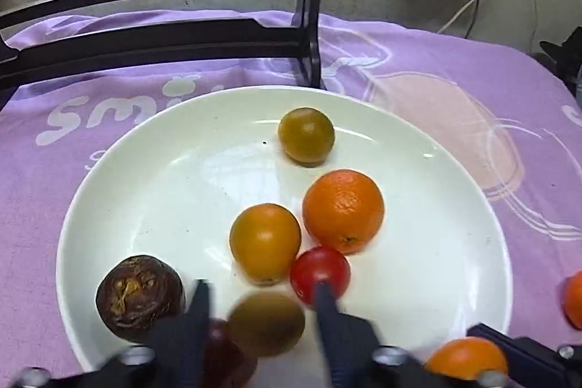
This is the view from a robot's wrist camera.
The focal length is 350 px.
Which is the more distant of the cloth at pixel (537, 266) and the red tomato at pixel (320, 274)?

the cloth

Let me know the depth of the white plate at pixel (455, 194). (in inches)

8.3 in

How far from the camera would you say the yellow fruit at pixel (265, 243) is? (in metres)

0.167 m

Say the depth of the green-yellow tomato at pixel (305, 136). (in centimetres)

22.7 cm

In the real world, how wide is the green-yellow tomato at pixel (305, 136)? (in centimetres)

3.9 cm

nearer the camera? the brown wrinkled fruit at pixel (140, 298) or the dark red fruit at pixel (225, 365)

the dark red fruit

